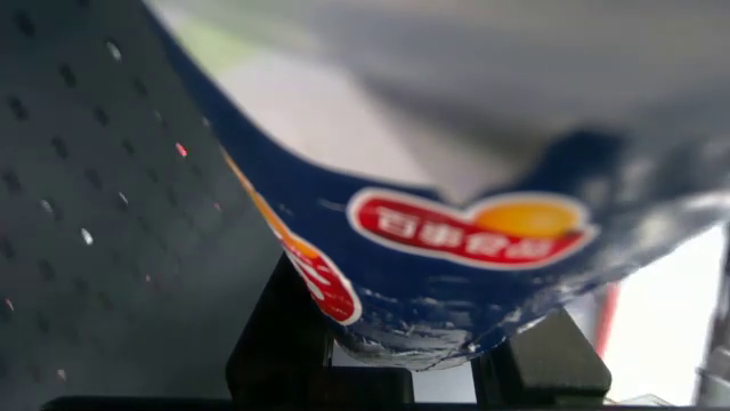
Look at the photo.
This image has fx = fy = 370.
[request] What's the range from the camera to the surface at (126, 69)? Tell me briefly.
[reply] Close to 18.9 centimeters.
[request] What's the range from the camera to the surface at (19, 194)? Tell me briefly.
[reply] Close to 17.0 centimeters.
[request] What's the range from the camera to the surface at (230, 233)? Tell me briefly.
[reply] Close to 30.5 centimeters.
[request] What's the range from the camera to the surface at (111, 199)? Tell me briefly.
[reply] Close to 21.3 centimeters.
